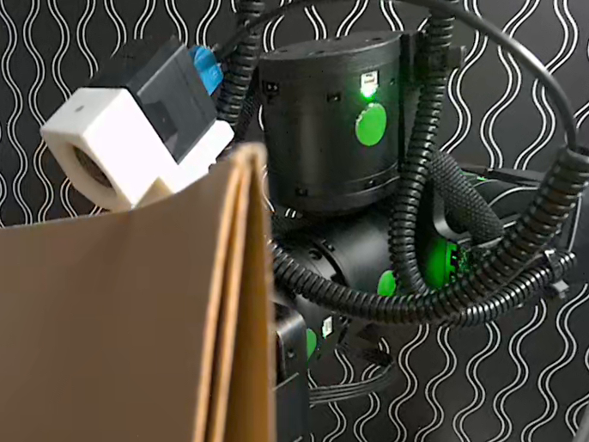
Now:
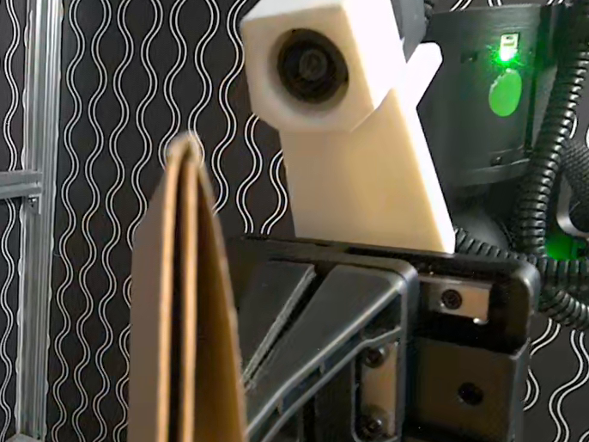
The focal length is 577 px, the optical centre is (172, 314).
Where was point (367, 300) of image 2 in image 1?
moved
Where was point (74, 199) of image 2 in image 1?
[0, 164]
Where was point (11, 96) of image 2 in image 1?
out of view
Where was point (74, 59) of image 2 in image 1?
out of view
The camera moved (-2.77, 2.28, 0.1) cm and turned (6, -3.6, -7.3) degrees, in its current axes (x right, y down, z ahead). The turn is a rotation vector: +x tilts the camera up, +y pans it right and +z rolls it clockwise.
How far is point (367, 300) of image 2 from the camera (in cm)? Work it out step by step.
In image 1: it moved, so can't triangulate
Depth by eye ≈ 15.6 cm
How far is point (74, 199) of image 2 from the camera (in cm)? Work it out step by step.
In image 1: (0, 164)
Lens distortion: small, but non-square pixels can throw off triangulation
Depth by eye ≈ 91.5 cm
